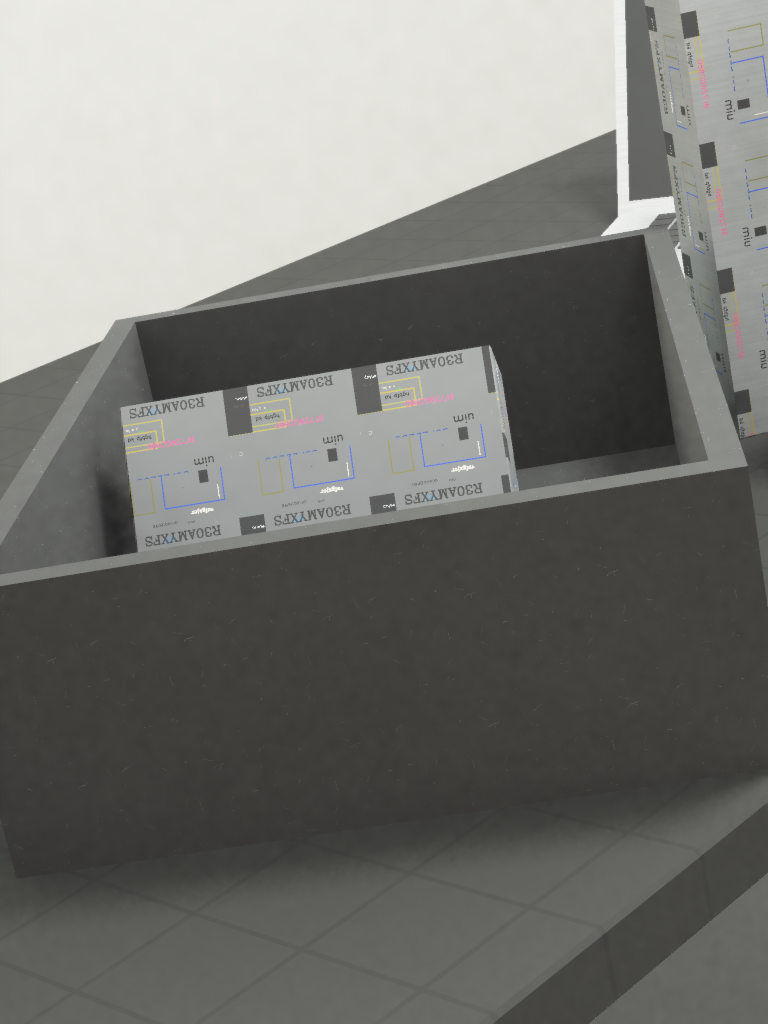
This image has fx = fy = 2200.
estimated depth of the box at (318, 448): 100.9 cm
the spot at pixel (619, 219) depth estimate: 168.1 cm
depth at the spot at pixel (106, 626): 81.5 cm
depth at the spot at pixel (579, 300): 116.1 cm
which farther the spot at pixel (518, 1002) or the spot at pixel (677, 297): the spot at pixel (677, 297)
the spot at pixel (165, 595) depth from viewpoint: 81.0 cm
